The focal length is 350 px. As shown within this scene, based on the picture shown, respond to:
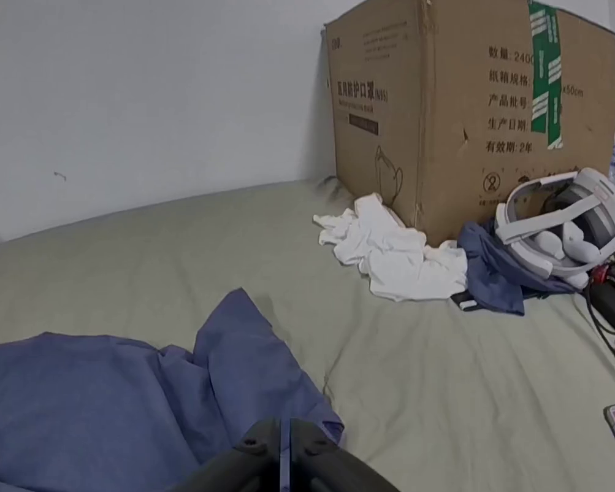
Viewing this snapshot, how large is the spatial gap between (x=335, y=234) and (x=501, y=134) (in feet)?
1.23

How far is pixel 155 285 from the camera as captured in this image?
59.3 centimetres

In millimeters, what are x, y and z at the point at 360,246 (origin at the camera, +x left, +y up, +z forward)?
(-94, -1, 617)

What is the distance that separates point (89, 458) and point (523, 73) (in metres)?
0.84

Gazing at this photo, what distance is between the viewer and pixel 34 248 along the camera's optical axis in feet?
2.79

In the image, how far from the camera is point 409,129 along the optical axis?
0.58 m

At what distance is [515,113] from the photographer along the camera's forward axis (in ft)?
1.72

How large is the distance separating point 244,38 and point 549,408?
3.666 ft

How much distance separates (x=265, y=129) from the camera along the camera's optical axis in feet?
3.50

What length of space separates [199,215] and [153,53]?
0.54 m

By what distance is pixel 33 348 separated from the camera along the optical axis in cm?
41.6

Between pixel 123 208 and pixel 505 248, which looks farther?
pixel 123 208

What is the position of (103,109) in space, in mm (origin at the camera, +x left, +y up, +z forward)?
(629, 446, 926)

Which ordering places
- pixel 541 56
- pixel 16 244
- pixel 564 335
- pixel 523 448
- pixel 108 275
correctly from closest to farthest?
1. pixel 523 448
2. pixel 564 335
3. pixel 541 56
4. pixel 108 275
5. pixel 16 244

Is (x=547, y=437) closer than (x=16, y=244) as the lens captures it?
Yes

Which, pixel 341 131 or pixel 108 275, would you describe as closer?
pixel 108 275

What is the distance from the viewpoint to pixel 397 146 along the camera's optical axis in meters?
0.65

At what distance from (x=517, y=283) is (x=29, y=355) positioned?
2.583ft

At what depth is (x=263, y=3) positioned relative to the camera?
893 millimetres

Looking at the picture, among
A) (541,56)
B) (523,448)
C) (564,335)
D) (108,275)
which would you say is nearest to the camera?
(523,448)

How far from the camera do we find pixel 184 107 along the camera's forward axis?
98.6 cm

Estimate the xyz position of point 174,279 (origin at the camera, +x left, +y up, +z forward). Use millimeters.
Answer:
(246, -59, 612)

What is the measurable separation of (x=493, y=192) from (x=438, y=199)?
11.7 cm
